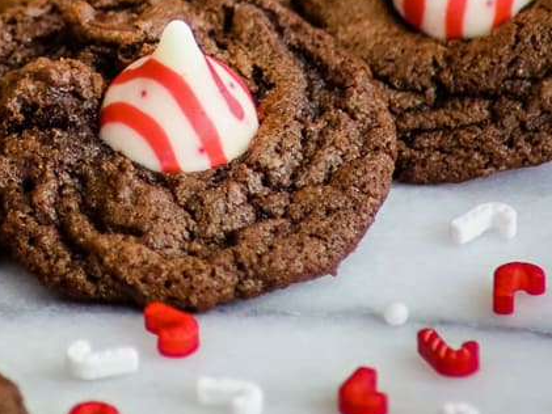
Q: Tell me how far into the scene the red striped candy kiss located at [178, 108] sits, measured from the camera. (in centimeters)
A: 39.4 cm
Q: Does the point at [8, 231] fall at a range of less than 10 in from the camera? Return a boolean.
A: False
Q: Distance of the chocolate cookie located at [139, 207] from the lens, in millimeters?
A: 391 mm
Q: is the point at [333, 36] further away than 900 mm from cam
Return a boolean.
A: False
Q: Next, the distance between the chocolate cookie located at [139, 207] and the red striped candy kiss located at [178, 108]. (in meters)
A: 0.015 m
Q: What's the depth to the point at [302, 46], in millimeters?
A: 415 mm
